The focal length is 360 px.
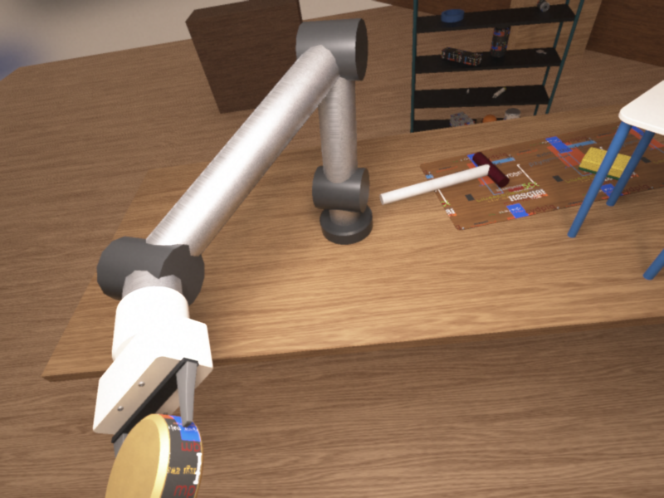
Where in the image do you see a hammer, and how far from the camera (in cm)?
[450, 180], 81.2 cm

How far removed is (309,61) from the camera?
53.0cm

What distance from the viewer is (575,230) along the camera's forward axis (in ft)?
2.209

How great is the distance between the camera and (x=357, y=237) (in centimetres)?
73.9

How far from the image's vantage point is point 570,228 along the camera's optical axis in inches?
26.79

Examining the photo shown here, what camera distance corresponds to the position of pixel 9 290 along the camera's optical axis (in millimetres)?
1936

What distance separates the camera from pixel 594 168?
786 millimetres

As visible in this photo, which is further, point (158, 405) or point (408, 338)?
point (408, 338)

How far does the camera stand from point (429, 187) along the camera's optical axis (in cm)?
80.8

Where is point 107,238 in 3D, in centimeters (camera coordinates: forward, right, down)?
(212.0, -130.5, -6.0)

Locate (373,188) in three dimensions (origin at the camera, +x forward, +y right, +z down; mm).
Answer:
(865, 97, -143)

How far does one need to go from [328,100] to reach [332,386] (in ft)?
3.524

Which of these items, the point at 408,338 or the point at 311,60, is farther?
the point at 408,338

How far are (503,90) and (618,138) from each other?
5.134 ft

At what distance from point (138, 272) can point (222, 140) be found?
2504 mm

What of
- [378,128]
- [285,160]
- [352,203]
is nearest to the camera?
[352,203]

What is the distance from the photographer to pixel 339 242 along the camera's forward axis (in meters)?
0.747

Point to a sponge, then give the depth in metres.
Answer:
(596, 159), 0.783 metres

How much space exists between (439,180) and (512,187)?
0.158 m
